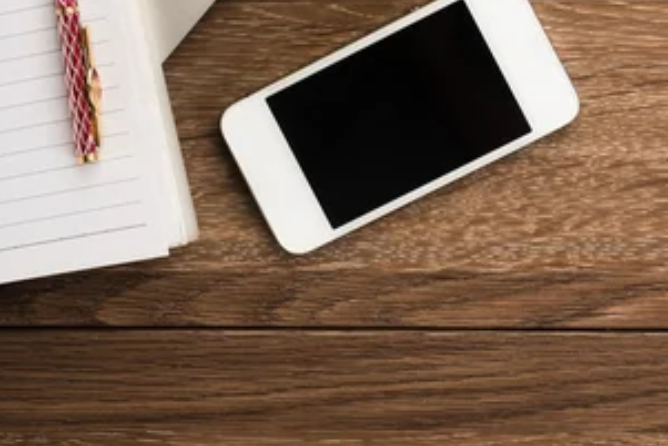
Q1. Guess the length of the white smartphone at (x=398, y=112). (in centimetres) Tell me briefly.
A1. Roughly 12.1 cm.

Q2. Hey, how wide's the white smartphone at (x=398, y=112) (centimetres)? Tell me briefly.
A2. Around 6.0 cm across.

